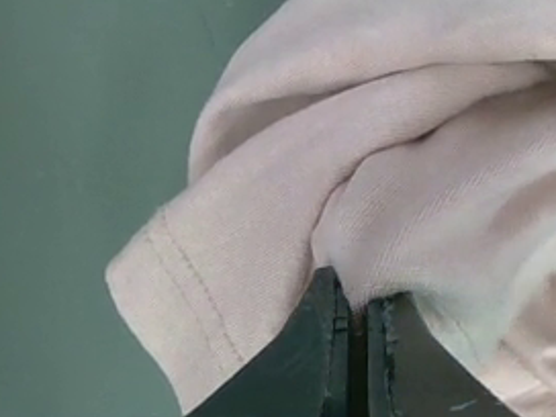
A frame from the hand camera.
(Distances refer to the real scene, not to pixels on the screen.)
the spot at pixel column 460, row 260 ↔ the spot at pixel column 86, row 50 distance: 7 inches
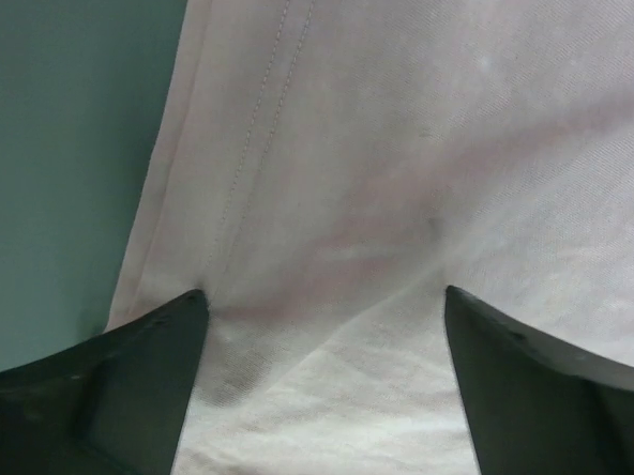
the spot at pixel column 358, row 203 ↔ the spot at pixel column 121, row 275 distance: 3 inches
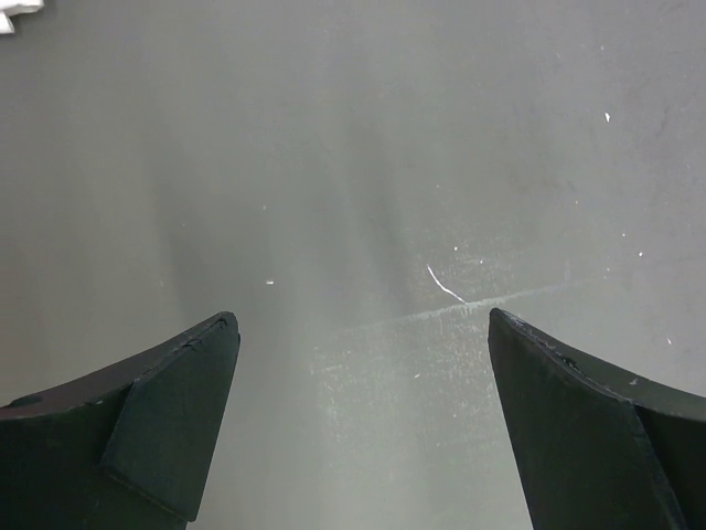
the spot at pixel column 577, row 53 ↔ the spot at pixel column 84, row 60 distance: 13 inches
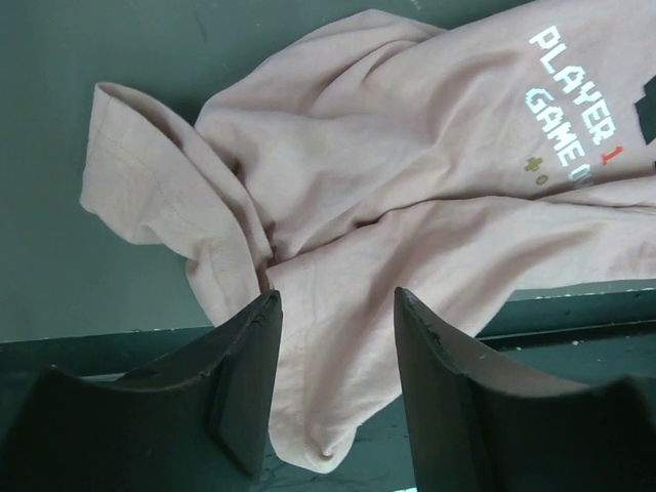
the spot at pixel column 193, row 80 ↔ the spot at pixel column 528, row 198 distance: 8 inches
